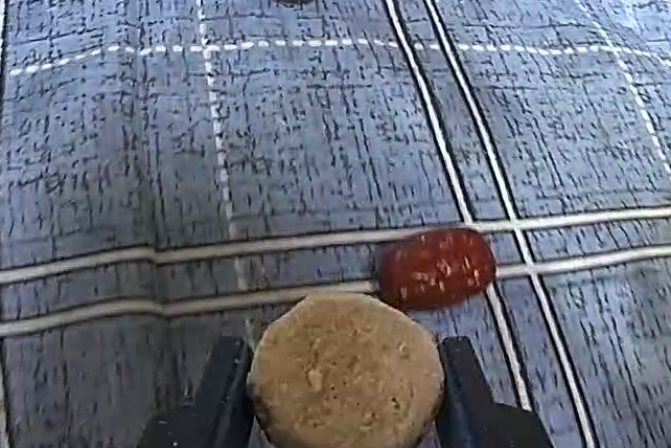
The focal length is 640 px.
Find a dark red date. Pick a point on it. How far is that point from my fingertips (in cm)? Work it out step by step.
Where the fingertips would meet: pixel (343, 354), depth: about 13.1 cm
Dark red date: pixel (437, 268), depth: about 16.5 cm
Ahead = object depth - fingertip depth = 16.5 - 13.1 = 3.4 cm
Right of the fingertips: about 2.4 cm
Down from the fingertips: about -1.4 cm
Straight-line distance = sqrt(ahead^2 + right^2 + down^2) = sqrt(3.4^2 + 2.4^2 + (-1.4)^2) = 4.4 cm
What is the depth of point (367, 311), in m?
0.104
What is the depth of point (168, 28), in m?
0.201
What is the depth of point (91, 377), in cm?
14.5
